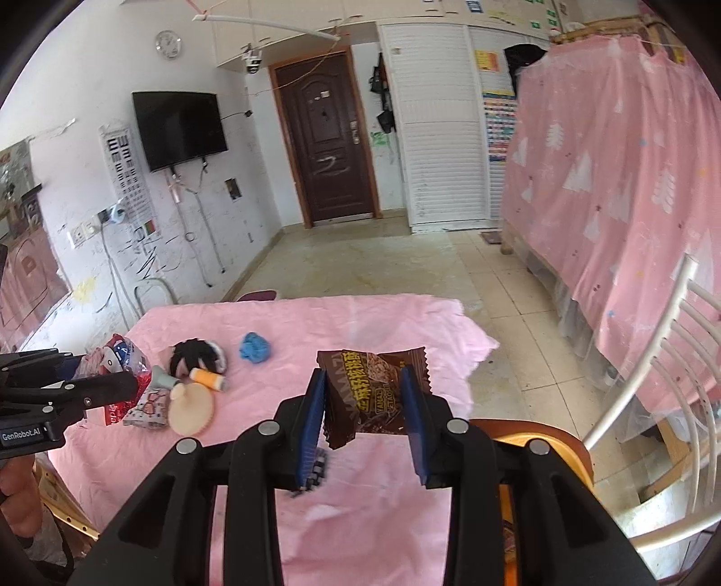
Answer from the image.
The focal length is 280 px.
(1) In the actual world, the brown snack wrapper near x=373, y=392 is how far from the round beige disc near x=192, y=410 in m? Round it.
Solution: The distance is about 0.24 metres.
(2) Give the 3D distance separating the orange-capped tube near x=207, y=378 and the crumpled blue scrap near x=255, y=345. Measure in m. Round it.
Solution: Around 0.07 metres.
(3) Give an estimate of the distance between pixel x=280, y=259 and the patterned wrapper near x=144, y=410. Measure in m. Round it.
Solution: Approximately 2.42 metres.
